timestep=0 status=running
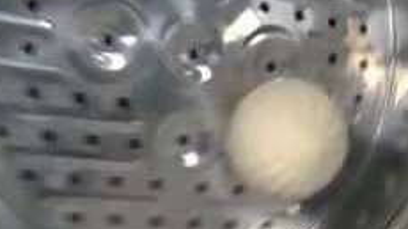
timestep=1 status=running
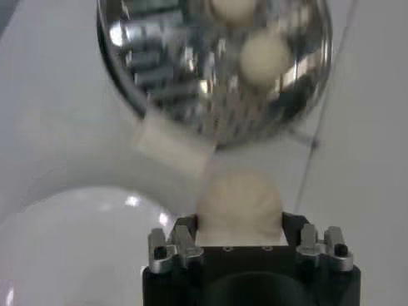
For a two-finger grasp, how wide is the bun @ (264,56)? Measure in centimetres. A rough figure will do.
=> About 7 cm.
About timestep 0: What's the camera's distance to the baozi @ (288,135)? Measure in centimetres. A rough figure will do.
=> Roughly 32 cm.
